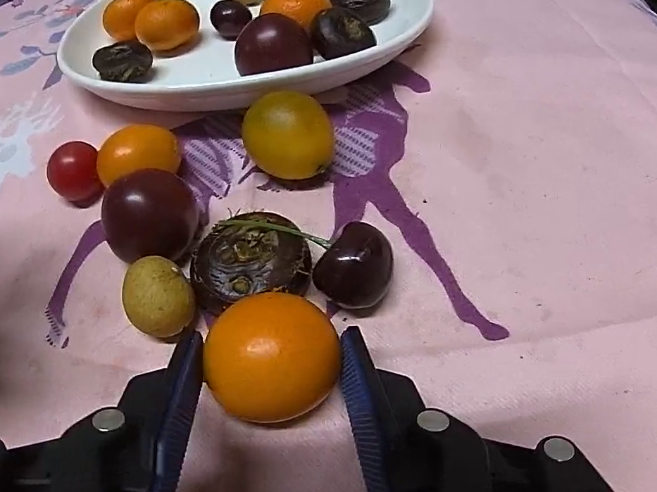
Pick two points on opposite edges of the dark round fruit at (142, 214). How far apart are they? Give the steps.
Real size: about 3.8 cm
Endpoints: (101, 216), (200, 213)
Apparent size = sqrt((200 - 101)^2 + (216 - 213)^2) = 99 px
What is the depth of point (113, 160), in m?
0.176
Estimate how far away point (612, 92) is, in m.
0.198
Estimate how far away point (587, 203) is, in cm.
15.5
